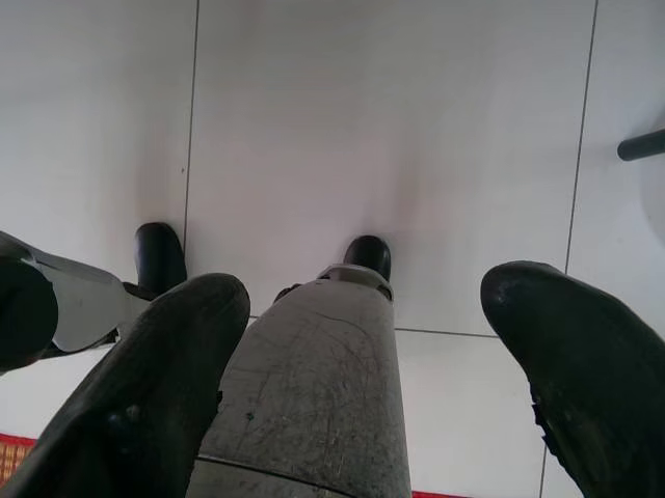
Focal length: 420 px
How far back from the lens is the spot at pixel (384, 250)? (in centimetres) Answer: 60.9
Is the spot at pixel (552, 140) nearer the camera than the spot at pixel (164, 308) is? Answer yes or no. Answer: No.
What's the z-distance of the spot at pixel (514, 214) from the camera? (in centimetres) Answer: 61.5
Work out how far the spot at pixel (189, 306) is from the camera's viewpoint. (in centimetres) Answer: 8.0
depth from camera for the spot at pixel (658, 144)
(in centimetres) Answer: 54.0
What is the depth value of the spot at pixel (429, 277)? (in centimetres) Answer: 62.8
